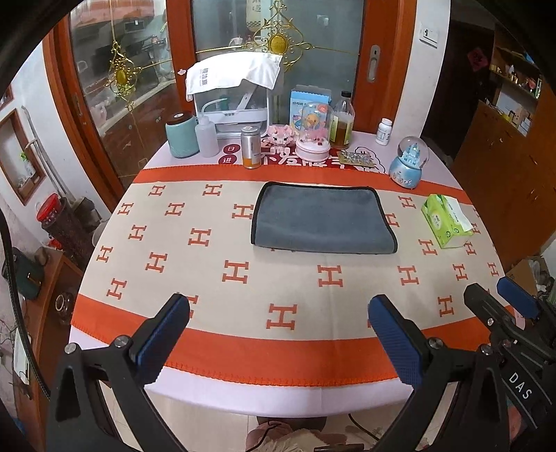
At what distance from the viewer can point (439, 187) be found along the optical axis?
561 millimetres

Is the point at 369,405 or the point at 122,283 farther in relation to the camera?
the point at 122,283

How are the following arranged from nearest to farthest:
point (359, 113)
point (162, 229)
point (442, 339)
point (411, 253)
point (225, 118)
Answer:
point (442, 339) < point (411, 253) < point (162, 229) < point (225, 118) < point (359, 113)

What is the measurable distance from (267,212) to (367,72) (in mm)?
674

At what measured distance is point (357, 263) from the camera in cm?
39.8

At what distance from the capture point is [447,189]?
561 mm

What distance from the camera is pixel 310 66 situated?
0.599 m

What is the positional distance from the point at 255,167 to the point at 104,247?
0.464 metres

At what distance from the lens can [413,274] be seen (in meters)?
0.378

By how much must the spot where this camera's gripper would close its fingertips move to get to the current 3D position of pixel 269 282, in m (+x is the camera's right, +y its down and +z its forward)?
(-0.013, 0.048, 0.245)

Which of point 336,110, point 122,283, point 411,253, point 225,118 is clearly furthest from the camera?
point 225,118

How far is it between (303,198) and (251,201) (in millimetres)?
120

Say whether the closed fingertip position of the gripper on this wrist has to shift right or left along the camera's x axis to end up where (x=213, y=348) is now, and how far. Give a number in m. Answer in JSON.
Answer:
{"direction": "left", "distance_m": 0.101}

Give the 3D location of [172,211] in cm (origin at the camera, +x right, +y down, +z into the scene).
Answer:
(-25.5, -5.8, 47.7)

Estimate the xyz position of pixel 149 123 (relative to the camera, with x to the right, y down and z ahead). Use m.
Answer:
(-0.628, -0.549, 0.813)

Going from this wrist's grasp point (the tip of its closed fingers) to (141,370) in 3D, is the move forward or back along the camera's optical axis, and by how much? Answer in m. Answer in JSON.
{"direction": "back", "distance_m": 0.073}

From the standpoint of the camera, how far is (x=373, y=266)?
393mm

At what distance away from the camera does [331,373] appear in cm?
27.7

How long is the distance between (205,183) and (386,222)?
0.458m

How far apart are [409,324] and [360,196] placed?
0.454 metres

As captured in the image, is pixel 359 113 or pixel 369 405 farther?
pixel 359 113

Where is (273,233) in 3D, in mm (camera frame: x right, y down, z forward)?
(-6, -5, 403)

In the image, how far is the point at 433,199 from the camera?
434 millimetres

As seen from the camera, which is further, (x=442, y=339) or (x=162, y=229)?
(x=162, y=229)

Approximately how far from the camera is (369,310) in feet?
0.355

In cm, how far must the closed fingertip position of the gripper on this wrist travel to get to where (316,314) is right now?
23.9

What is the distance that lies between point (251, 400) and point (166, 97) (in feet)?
3.592
